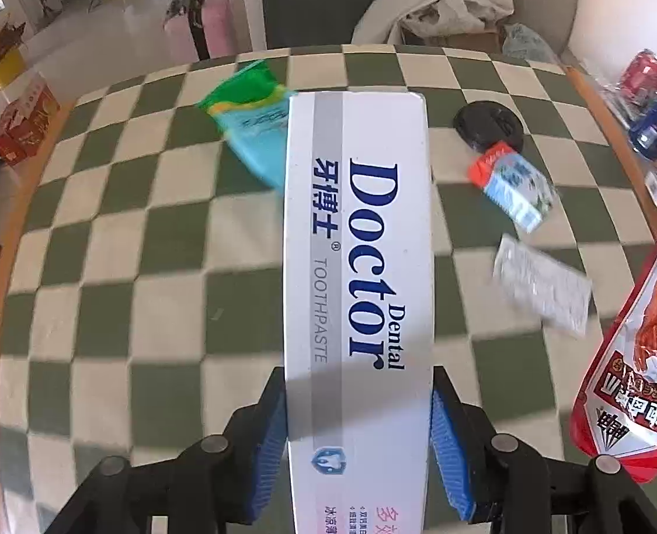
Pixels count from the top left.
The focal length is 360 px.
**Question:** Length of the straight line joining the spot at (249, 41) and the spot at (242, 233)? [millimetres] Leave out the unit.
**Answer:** 1367

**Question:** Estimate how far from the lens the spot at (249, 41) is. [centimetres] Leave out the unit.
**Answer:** 130.8

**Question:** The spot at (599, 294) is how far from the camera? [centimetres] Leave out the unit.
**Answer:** 32.9

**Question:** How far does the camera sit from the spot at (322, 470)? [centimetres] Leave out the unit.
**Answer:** 8.6

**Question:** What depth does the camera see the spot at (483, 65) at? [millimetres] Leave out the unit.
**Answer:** 497

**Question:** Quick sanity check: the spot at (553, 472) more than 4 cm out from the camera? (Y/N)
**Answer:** Y

